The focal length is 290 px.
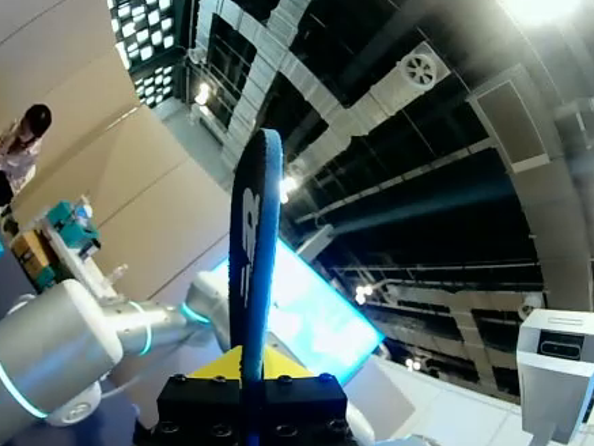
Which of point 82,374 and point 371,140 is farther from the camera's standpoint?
point 371,140

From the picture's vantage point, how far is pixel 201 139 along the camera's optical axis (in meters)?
7.251

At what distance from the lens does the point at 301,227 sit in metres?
7.780

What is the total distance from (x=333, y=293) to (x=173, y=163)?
171.4 cm

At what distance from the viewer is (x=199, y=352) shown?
1.869 metres

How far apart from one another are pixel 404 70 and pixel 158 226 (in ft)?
11.627

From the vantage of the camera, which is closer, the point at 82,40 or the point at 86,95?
the point at 82,40

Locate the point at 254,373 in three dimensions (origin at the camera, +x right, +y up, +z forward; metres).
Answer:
(-0.013, -0.052, 0.089)

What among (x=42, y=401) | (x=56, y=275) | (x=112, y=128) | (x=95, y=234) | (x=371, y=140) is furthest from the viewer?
(x=371, y=140)

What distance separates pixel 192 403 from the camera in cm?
6.7

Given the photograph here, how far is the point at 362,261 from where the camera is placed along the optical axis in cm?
715.7

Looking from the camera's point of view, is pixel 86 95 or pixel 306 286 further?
pixel 86 95

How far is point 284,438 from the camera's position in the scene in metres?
0.064

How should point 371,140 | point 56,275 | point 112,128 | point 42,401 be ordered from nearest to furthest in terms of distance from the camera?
1. point 42,401
2. point 56,275
3. point 112,128
4. point 371,140

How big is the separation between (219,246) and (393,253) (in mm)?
5095

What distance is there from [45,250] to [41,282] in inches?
8.65

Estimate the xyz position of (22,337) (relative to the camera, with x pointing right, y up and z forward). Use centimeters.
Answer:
(-21.5, -9.1, 13.5)

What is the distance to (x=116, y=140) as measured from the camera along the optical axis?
7.222 ft

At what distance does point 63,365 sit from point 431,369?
30.230 feet

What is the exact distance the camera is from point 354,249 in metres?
7.133

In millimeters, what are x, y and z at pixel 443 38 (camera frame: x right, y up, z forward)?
(1918, 2283, 2705)

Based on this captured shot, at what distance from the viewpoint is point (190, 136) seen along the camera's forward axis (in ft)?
23.500

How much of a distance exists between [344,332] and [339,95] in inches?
155.93
